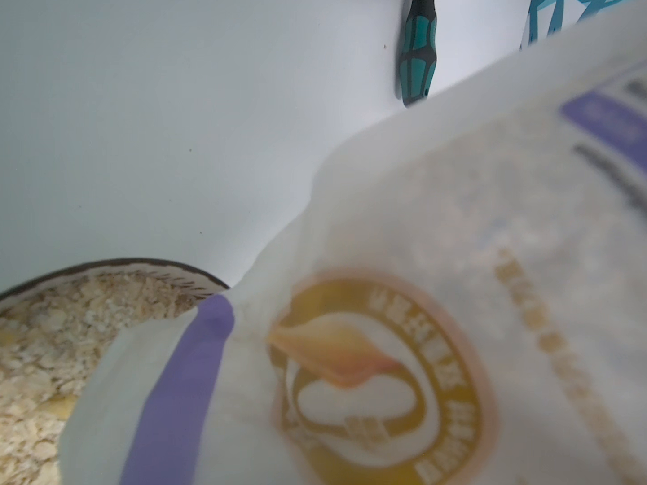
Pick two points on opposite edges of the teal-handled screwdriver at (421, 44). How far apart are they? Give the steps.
True span ≈ 2.8 cm
Edges: (400, 44), (435, 45)
Apparent span = √((435 - 400)² + (45 - 44)²) = 35 px
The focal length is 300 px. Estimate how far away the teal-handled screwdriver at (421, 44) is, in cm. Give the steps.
Distance = focal length · true span / apparent span = 300 · 2.8 / 35 = 24.0 cm
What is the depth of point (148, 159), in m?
0.139
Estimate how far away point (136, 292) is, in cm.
10.9
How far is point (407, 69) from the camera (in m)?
0.258
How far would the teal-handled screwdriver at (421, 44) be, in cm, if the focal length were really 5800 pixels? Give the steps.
Distance = focal length · true span / apparent span = 5800 · 2.8 / 35 = 464.0 cm
